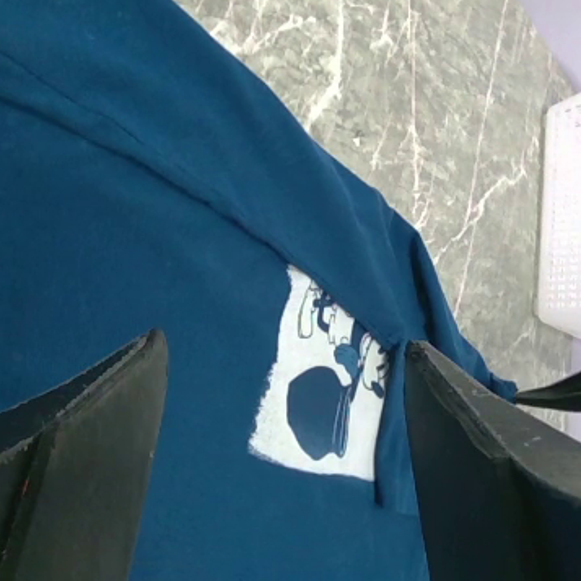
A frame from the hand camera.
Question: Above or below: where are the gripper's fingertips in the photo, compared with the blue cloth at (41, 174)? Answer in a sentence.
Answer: In the photo, the gripper's fingertips are below the blue cloth at (41, 174).

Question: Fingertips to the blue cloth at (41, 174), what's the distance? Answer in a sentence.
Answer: It measures 6.3 in.

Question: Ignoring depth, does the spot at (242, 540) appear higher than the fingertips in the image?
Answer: No.

